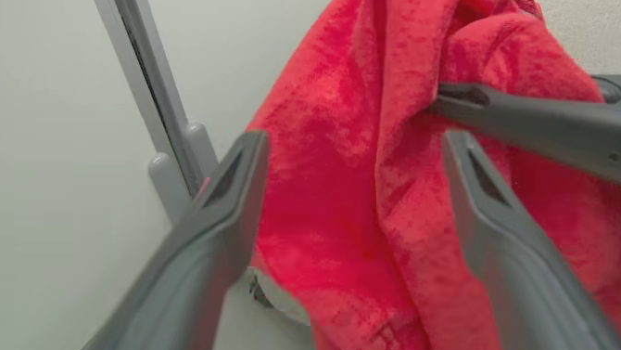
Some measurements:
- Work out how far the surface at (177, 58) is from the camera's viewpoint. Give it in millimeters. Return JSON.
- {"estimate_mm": 687}
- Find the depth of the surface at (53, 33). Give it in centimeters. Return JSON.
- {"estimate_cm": 53}
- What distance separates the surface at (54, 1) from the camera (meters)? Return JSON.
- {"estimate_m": 0.52}
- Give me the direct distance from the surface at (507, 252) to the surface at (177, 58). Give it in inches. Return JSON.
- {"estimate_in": 27}
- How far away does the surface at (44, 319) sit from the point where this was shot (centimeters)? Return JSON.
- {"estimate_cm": 60}
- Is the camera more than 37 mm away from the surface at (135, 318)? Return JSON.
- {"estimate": true}
